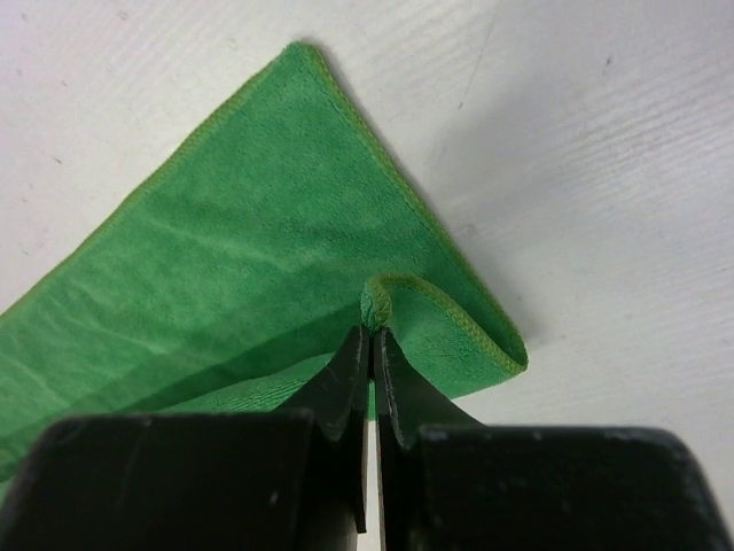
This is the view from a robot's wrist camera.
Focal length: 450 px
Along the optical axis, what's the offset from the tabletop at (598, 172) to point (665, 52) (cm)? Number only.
-2.4
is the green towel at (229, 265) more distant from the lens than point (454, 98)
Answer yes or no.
Yes.
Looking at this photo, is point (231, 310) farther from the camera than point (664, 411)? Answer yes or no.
Yes.
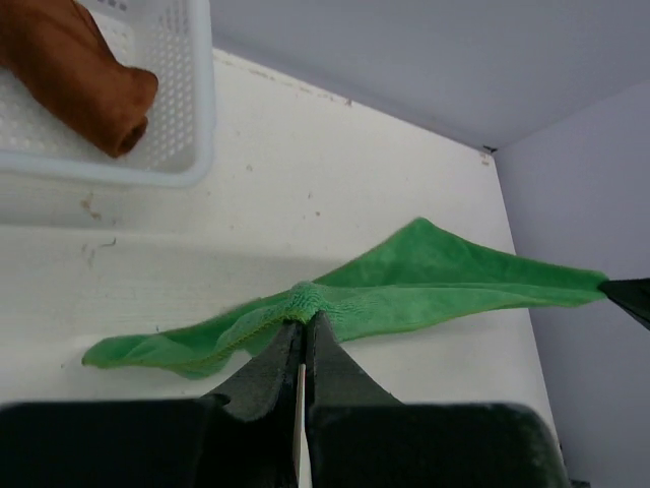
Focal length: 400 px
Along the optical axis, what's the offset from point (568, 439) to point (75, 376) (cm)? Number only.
-48.8
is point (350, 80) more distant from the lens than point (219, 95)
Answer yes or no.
Yes.
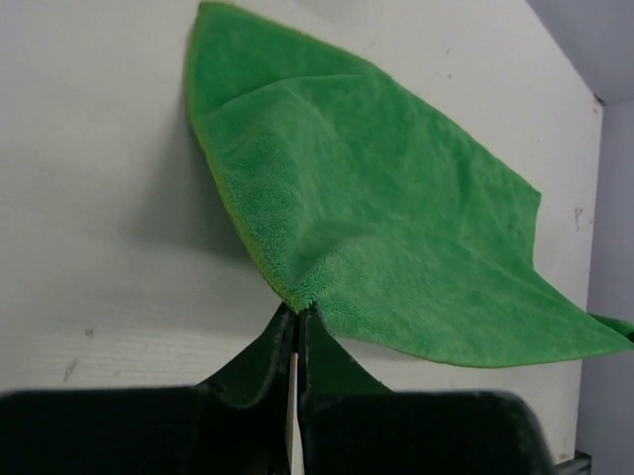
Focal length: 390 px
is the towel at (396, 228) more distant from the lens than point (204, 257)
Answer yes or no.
Yes.
